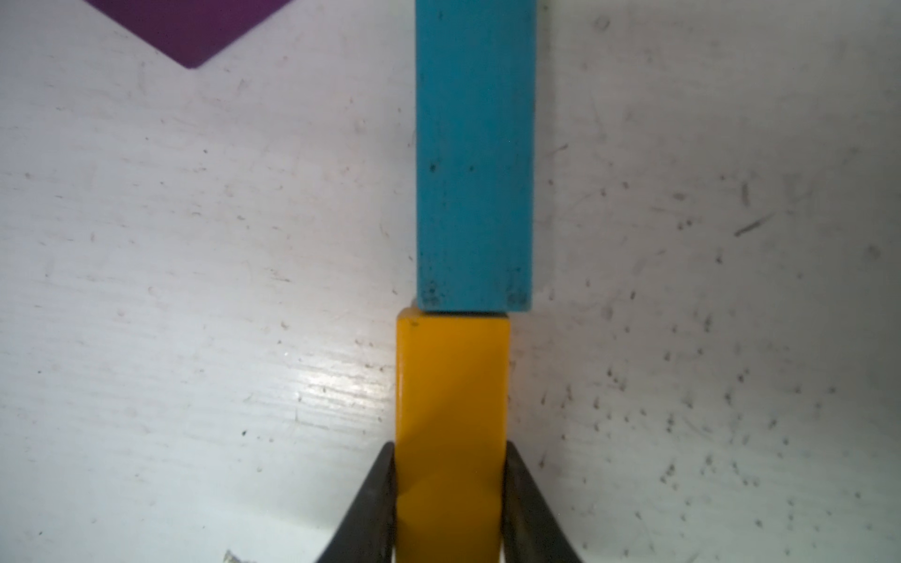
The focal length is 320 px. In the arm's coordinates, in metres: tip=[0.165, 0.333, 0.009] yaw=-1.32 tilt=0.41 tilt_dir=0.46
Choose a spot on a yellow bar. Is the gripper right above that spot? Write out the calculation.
Yellow bar: pixel (451, 381)
Where the gripper would land: (449, 458)
Error right in the picture ≈ 0.002 m
Error up in the picture ≈ 0.026 m
Picture right, in the arm's axes = (cos(yaw), sin(yaw)) = (cos(-1.32), sin(-1.32)) = (0.248, -0.969)
Picture up, in the arm's axes = (-sin(yaw), cos(yaw)) = (0.969, 0.248)
Move = error right × picture right + error up × picture up = 0.002 × (0.248, -0.969) + 0.026 × (0.969, 0.248) = (0.026, 0.005) m
Goal = tip + move = (0.165, 0.333) + (0.026, 0.005) = (0.191, 0.338) m
Length of the move = √(0.026² + 0.005²) = 0.026 m
Lined up (within 0.02 m)? 0.026 ≥ 0.02, so no
